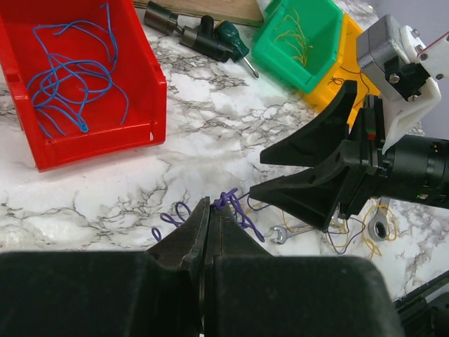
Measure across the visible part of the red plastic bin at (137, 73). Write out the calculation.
Actual size ≈ 12.0 cm
Edge pixels: (10, 89), (154, 55)
Size in pixels = sqrt((154 - 10)^2 + (89 - 55)^2) = 148 px
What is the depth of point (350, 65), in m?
0.57
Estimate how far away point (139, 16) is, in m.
0.36
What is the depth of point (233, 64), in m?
0.43
